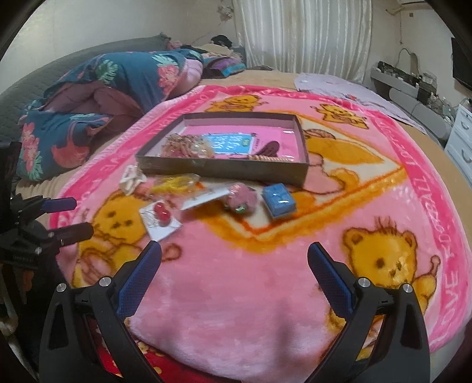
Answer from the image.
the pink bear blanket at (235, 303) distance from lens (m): 0.152
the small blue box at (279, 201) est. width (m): 0.033
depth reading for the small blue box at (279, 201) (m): 0.211
